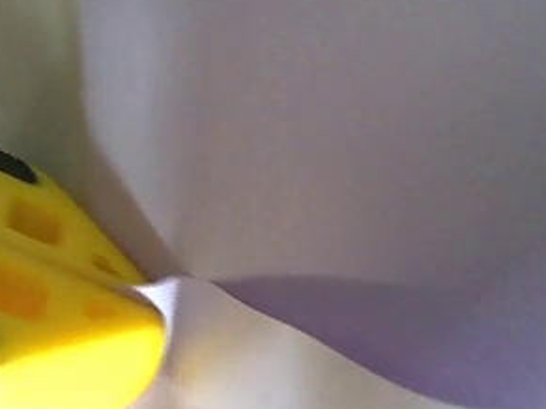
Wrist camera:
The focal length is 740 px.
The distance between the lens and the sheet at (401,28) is 9.7 centimeters.
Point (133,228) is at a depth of 13.3 centimeters.
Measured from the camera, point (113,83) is 13.2 centimeters away.
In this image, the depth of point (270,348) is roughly 11.7 centimeters.
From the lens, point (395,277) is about 10.2 centimeters away.
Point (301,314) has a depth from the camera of 11.2 centimeters.
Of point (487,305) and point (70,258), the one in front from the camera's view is point (487,305).
